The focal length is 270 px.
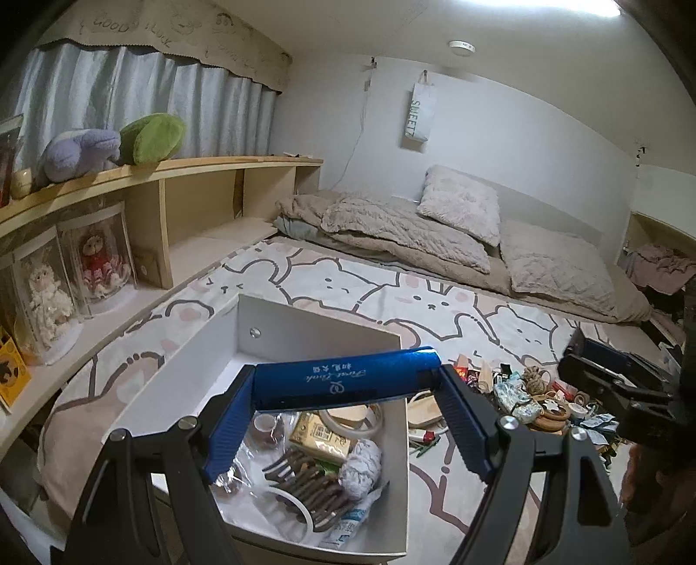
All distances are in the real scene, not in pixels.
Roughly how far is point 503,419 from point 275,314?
0.370 m

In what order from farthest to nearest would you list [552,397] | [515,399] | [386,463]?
[552,397] → [515,399] → [386,463]

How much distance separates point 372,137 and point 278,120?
0.528m

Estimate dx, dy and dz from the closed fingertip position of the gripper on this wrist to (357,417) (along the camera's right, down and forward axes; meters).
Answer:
(0.017, 0.132, 0.219)

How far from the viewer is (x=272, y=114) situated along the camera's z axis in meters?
1.164

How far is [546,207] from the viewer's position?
1.085 m

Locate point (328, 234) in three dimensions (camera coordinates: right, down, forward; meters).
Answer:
(-0.061, -0.233, 0.958)

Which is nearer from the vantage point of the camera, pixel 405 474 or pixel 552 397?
pixel 405 474

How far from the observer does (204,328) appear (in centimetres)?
30.9

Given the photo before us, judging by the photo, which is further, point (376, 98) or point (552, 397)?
point (376, 98)

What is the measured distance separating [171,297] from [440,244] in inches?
35.04

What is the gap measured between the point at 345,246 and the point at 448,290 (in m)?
0.399

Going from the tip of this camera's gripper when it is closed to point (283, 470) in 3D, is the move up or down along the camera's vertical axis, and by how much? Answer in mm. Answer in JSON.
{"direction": "down", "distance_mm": 143}

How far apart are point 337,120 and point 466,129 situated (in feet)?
2.133

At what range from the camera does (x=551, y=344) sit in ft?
2.067

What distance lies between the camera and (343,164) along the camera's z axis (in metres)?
1.264

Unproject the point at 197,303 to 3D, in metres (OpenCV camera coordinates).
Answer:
(-0.318, 0.009, 0.515)

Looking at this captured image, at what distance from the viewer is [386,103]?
106.0 centimetres

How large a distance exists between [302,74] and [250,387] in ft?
5.158

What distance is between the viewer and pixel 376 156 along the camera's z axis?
1.208 m

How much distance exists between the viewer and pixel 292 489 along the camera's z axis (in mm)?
219

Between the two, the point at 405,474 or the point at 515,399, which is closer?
the point at 405,474

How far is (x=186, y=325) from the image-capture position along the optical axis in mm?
448

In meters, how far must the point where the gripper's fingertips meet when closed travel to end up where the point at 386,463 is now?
0.203

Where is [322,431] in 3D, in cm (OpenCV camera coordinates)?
(-2.8, 16.5, 30.4)

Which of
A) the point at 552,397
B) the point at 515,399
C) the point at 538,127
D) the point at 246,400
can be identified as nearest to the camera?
the point at 246,400

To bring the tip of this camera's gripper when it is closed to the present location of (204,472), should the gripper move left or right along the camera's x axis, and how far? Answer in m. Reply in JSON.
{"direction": "left", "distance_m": 0.040}
